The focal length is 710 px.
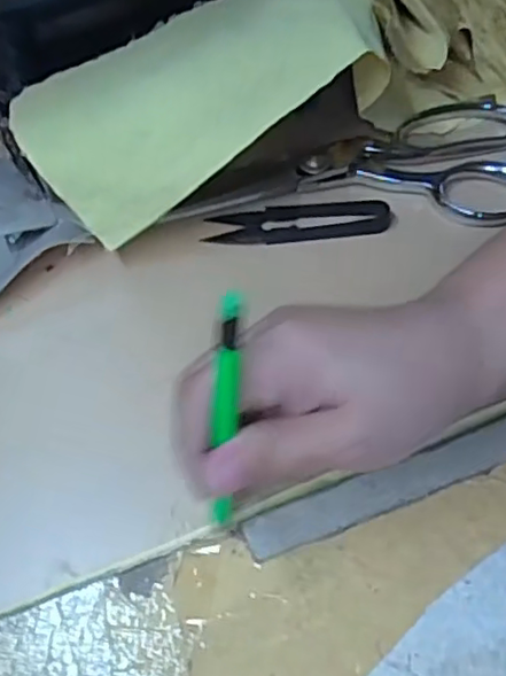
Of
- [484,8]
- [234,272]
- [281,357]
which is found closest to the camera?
[281,357]

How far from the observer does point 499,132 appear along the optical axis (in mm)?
414

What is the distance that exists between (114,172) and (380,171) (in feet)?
0.48

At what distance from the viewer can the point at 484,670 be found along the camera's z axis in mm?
251

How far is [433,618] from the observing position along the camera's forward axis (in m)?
0.26

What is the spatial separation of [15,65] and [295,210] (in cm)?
16.7

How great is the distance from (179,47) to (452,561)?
26.3 cm

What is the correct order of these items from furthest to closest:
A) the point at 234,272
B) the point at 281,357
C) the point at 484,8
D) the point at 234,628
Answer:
1. the point at 484,8
2. the point at 234,272
3. the point at 234,628
4. the point at 281,357

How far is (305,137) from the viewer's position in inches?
16.03

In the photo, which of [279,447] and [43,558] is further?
[43,558]

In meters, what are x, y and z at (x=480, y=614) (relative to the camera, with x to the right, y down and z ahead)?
(0.080, 0.097, 0.261)

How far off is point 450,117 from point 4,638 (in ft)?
1.14

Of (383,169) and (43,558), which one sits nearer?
(43,558)

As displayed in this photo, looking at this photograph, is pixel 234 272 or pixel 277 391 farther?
pixel 234 272

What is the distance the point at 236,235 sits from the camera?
0.38 meters

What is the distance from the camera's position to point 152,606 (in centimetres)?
26.9

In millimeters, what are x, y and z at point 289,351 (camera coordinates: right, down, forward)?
(12, 4, 234)

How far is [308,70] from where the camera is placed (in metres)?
0.33

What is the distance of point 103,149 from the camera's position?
0.34m

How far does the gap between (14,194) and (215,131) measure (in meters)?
0.14

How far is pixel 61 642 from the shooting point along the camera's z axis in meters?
0.26

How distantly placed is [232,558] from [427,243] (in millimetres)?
191

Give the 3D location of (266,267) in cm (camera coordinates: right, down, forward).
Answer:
(0.7, -3.7, 37.2)
